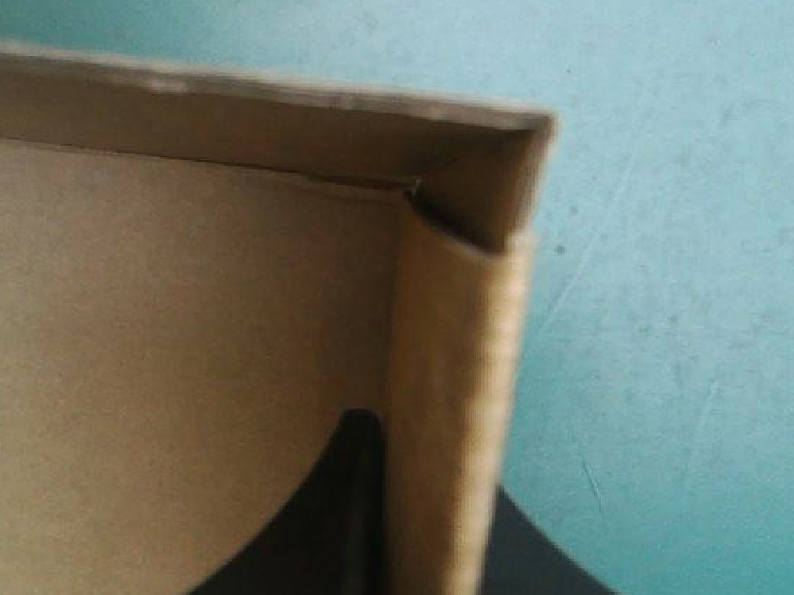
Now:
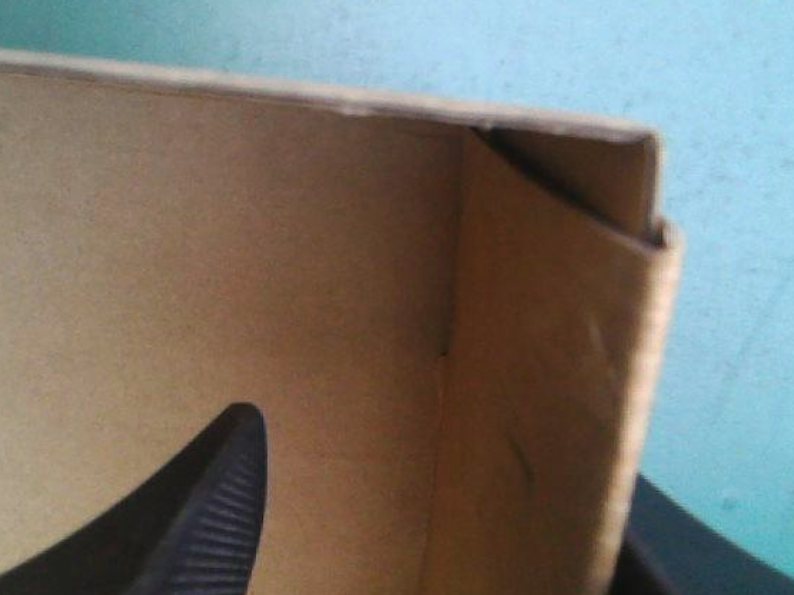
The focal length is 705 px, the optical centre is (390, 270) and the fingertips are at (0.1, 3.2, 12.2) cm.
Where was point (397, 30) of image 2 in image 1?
[437, 40]
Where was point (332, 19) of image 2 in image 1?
[356, 30]
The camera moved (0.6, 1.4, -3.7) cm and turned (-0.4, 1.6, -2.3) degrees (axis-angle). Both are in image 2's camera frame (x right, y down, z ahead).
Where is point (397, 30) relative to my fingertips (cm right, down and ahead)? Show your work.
In image 1: (437, 40)
Lens distortion: small
Corrected for the turn = (437, 40) rotated by (0.4, -1.6, 2.3) degrees = (427, 37)
Shift in x = 427 - 397 = 30 px
Pixels from centre = 427 - 390 = 37 px
Depth = (focal length * move right - pixels from centre * move ahead) / shift = (705 * 0.6 - 37 * (-3.7)) / 30 = (423 - (-136.9)) / 30 = 559.9 / 30 = 18.7 cm
Right of the camera = (x - centre x) * depth / focal length = (397 - 390) * 18.7 / 705 = 0.2 cm
Down from the camera = (y - centre y) * depth / focal length = (30 - 270) * 18.7 / 705 = -6.4 cm
From the fingertips = (right, down, depth) - fingertips = (0.2, -6.4, 18.7) - (0.1, 3.2, 12.2) = (0.1, -9.6, 6.5) cm
Between the fingers? no
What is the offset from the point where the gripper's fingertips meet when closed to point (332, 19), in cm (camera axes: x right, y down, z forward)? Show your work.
In image 1: (356, 30)
Lens distortion: small
Corrected for the turn = (356, 30) rotated by (0.4, -1.6, 2.3) degrees = (346, 23)
Shift in x = 346 - 332 = 14 px
Pixels from centre = 346 - 390 = -44 px
Depth = (focal length * move right - pixels from centre * move ahead) / shift = (705 * 0.6 - (-44) * (-3.7)) / 14 = (423 - 162.8) / 14 = 260.2 / 14 = 18.6 cm
Right of the camera = (x - centre x) * depth / focal length = (332 - 390) * 18.6 / 705 = -1.5 cm
Down from the camera = (y - centre y) * depth / focal length = (19 - 270) * 18.6 / 705 = -6.6 cm
From the fingertips = (right, down, depth) - fingertips = (-1.5, -6.6, 18.6) - (0.1, 3.2, 12.2) = (-1.6, -9.8, 6.4) cm
Between the fingers? no
